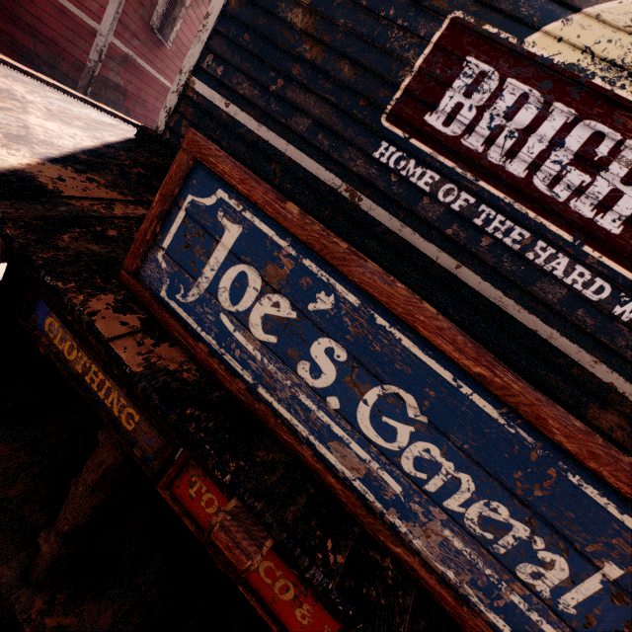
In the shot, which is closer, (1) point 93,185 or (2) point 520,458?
(2) point 520,458

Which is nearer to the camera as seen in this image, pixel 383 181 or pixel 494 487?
pixel 494 487

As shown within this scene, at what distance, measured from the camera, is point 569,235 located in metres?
2.65

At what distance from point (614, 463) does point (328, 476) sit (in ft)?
3.29

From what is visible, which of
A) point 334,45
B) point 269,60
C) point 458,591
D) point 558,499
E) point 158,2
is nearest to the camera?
point 558,499

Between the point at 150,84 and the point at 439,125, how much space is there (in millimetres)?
10485

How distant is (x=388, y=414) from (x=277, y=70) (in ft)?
12.6

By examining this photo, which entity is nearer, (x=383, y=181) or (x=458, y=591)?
(x=458, y=591)

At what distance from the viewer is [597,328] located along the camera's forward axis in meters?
2.63

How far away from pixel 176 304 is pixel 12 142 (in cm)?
198

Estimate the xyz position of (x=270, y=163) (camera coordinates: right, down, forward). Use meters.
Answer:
(-0.52, -1.72, 3.56)

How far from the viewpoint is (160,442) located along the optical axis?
1.78m

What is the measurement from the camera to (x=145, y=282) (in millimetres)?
1699

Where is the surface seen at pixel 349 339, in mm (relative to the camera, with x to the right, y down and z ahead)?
(139, 97, 1324)

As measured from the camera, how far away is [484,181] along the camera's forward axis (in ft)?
9.33

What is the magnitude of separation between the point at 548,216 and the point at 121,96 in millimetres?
10811

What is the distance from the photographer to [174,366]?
4.96ft

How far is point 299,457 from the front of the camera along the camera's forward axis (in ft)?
4.66

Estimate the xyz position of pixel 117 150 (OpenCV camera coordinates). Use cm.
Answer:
(-193, -161, 307)

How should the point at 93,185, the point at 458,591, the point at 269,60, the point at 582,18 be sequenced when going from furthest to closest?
the point at 269,60
the point at 582,18
the point at 93,185
the point at 458,591

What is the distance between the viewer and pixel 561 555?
1110 millimetres

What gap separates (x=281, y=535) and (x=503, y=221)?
2944mm

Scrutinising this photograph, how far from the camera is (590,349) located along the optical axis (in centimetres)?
266
